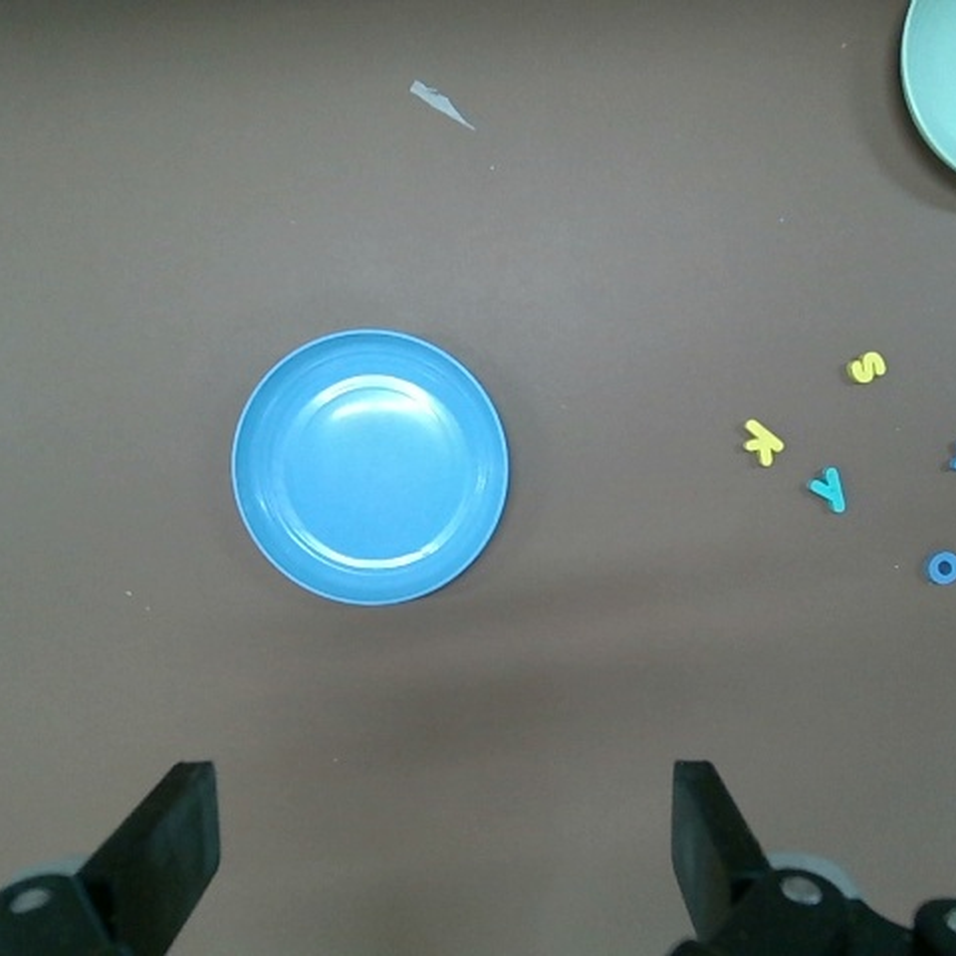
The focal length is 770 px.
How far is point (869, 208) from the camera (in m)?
0.57
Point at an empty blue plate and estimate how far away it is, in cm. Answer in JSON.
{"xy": [373, 469], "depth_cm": 56.9}
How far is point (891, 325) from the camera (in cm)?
57.4
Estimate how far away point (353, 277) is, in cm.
56.4
